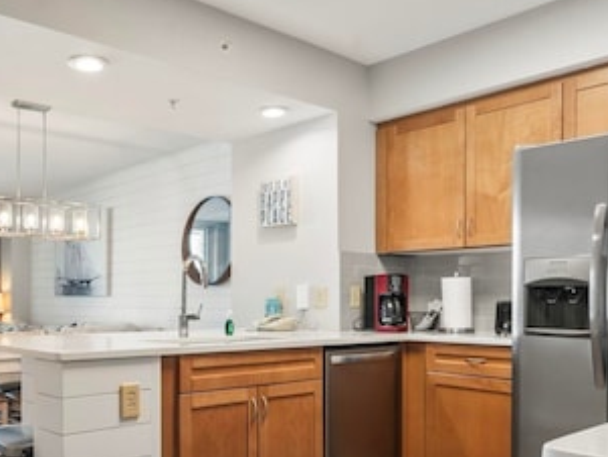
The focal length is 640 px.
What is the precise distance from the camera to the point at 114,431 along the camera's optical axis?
216cm

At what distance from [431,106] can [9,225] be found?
305cm

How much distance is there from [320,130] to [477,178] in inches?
37.1

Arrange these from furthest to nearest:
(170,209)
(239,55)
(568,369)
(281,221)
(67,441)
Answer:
(170,209)
(281,221)
(239,55)
(568,369)
(67,441)

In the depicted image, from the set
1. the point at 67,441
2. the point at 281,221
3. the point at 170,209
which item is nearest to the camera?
the point at 67,441

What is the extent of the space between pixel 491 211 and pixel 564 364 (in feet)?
3.35

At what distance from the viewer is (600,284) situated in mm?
2696

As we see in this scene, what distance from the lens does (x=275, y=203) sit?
4.18 metres

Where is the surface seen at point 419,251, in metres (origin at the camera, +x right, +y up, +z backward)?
(0.65, -0.15, -3.96)

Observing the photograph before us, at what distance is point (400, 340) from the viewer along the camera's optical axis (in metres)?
3.50

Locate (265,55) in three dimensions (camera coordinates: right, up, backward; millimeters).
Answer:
(-222, 889, -3496)

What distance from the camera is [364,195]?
13.3 feet

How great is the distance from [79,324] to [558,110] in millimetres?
5387

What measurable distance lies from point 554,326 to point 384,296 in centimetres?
119

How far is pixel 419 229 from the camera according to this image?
3.90m

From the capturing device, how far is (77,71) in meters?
3.10

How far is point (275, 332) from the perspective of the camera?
147 inches

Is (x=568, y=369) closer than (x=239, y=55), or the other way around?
(x=568, y=369)

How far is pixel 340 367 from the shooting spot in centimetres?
315

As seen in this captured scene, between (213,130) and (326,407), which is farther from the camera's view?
(213,130)

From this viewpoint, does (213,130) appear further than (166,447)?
Yes

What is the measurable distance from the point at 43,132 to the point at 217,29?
8.38 ft

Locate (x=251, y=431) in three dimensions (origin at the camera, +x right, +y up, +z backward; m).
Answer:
(-0.23, -0.87, -2.68)
